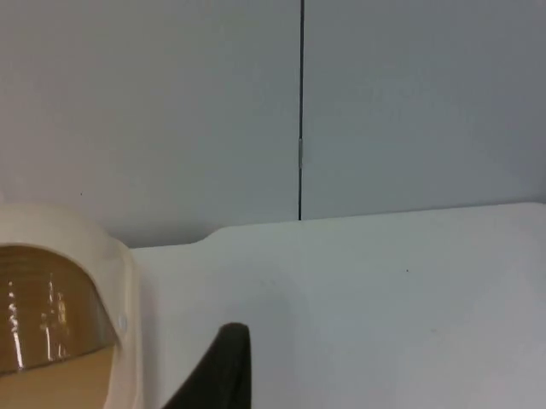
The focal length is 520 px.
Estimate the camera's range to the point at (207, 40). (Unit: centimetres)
54.6
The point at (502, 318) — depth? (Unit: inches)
24.4
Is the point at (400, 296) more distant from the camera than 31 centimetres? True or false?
true
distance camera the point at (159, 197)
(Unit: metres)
0.699
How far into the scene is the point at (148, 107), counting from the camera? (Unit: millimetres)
598
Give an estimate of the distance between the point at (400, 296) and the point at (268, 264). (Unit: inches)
6.8
